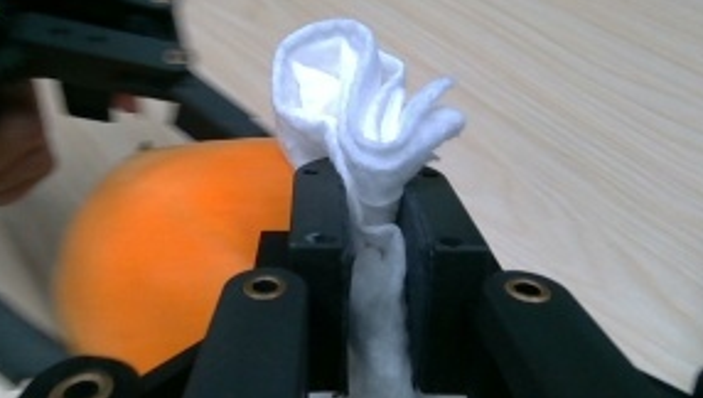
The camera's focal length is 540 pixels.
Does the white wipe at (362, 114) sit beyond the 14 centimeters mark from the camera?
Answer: No
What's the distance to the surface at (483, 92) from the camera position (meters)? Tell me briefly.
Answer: In camera coordinates, the surface at (483, 92) has a depth of 0.315 meters.
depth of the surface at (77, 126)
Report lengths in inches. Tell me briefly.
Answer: The distance between the lens and the surface at (77, 126) is 11.5 inches.
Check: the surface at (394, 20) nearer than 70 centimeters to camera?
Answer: Yes
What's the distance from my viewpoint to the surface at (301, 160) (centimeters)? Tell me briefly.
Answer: In this image, the depth of the surface at (301, 160) is roughly 10.7 centimeters.
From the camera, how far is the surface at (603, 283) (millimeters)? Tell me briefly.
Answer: Relative to the camera, the surface at (603, 283) sits at a depth of 243 millimeters.
